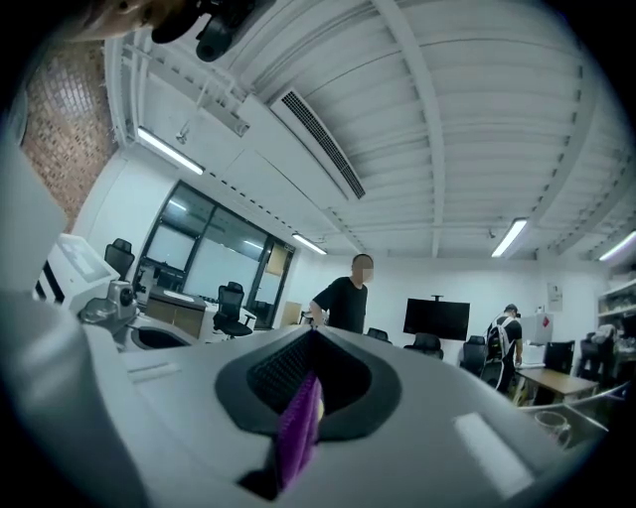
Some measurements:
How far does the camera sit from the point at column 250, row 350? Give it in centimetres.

5.9 centimetres

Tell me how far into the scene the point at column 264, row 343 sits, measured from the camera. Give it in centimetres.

6.8 centimetres

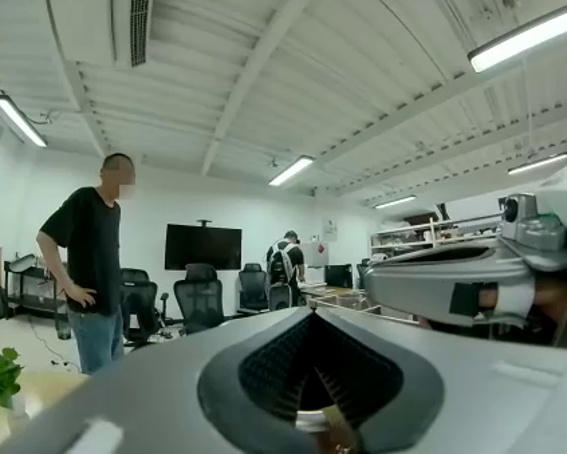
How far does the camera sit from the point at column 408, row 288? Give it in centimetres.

10.7 centimetres

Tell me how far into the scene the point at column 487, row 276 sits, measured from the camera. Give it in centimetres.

7.8 centimetres

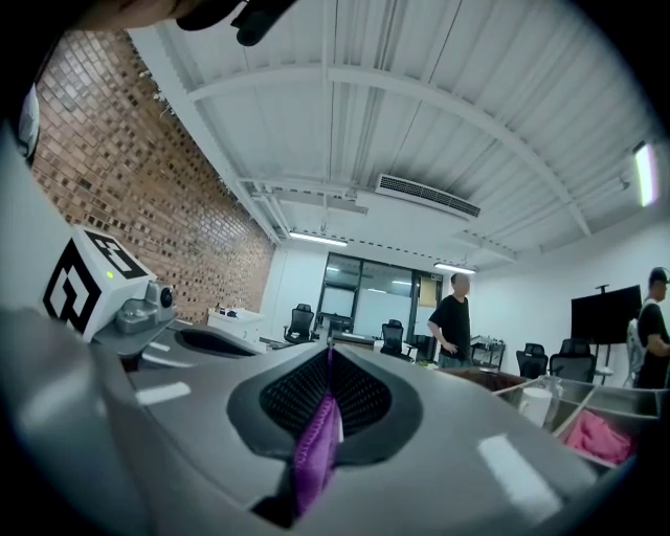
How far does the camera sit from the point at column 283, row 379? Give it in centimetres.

5.9 centimetres

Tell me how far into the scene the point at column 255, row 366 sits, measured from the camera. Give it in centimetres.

6.1 centimetres

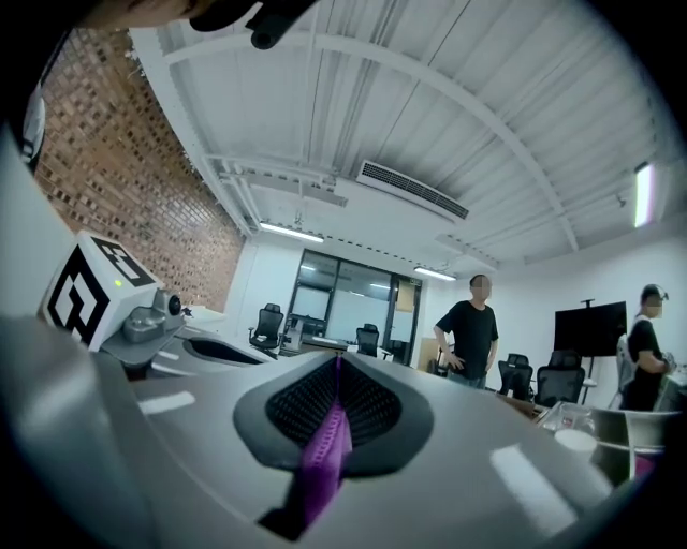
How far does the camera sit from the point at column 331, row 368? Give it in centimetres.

9.4 centimetres

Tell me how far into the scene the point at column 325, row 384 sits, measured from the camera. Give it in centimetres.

8.5 centimetres

